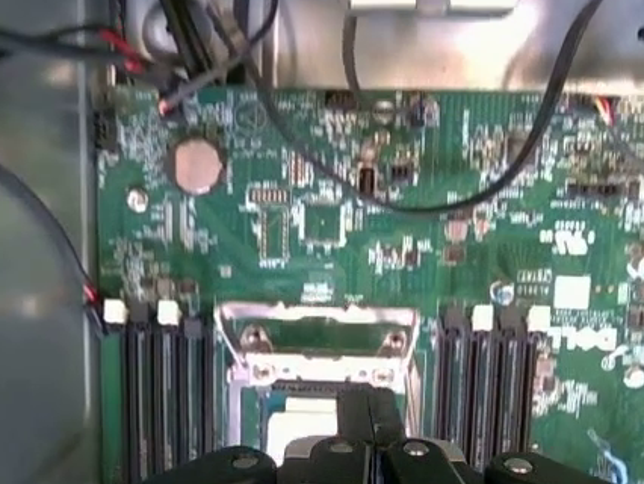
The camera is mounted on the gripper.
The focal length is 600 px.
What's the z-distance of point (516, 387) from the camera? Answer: 23.1 centimeters
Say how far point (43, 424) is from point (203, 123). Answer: 12.3 centimeters
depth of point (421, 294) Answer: 23.3 centimeters
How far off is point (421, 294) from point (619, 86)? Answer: 11.3 centimeters
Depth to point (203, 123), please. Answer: 23.0 centimeters
